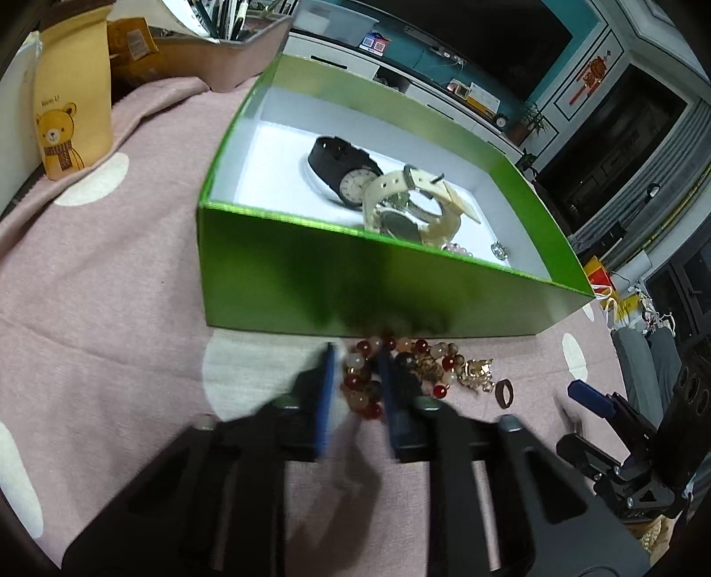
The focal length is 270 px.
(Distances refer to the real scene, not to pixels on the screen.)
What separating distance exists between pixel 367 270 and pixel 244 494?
0.239ft

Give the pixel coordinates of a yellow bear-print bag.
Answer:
[73,88]

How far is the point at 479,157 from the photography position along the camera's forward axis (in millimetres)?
275

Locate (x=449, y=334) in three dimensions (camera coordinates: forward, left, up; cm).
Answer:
(15.9, -5.8, -3.3)

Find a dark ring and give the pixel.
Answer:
[504,393]

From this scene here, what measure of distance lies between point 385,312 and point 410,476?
8.6 cm

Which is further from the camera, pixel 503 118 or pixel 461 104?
pixel 503 118

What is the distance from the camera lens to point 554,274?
21.1 centimetres

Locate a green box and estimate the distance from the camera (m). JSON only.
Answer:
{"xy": [310, 266], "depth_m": 0.081}

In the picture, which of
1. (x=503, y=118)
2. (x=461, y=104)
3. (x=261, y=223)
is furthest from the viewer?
(x=503, y=118)

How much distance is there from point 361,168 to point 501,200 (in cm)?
20.0

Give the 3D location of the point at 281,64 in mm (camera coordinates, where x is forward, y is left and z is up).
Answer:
(168, 62, 181)

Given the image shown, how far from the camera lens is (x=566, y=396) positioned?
0.198 metres

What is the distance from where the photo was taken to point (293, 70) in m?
0.176

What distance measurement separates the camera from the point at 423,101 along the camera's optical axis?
152.0cm

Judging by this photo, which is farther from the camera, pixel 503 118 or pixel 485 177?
pixel 503 118

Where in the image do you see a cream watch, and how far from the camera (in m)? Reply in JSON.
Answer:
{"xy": [413, 208], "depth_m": 0.224}

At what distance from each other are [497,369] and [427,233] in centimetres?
11.2

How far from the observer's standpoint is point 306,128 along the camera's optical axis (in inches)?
8.99

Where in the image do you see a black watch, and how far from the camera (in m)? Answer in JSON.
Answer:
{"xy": [341, 164], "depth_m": 0.172}

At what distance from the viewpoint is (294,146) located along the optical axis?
210 mm

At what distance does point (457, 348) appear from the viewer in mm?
160
